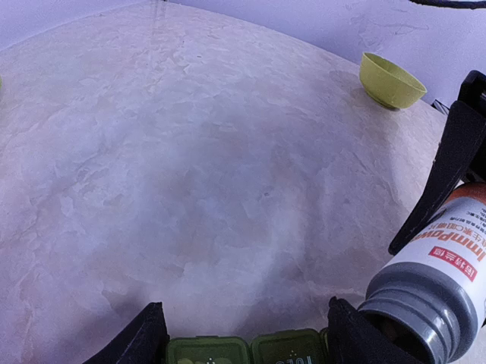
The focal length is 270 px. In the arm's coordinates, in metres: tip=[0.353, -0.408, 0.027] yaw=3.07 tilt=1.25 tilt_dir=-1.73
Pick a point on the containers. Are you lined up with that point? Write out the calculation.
Containers: pixel (209, 351)
Going straight down, the gripper lands at: (237, 326)
Error right in the picture ≈ -0.014 m
Error up in the picture ≈ -0.016 m
Picture right, in the arm's axes = (cos(yaw), sin(yaw)) = (cos(3.07), sin(3.07)) = (-0.997, 0.072)
Picture up, in the arm's axes = (-sin(yaw), cos(yaw)) = (-0.072, -0.997)
Move = error right × picture right + error up × picture up = -0.014 × (-0.997, 0.072) + (-0.016) × (-0.072, -0.997) = (0.015, 0.015) m
Target = tip + move = (0.353, -0.408) + (0.015, 0.015) = (0.368, -0.393) m
Distance to move = √(0.015² + 0.015²) = 0.021 m
Lined up (within 0.02 m)? 0.021 ≥ 0.02, so no
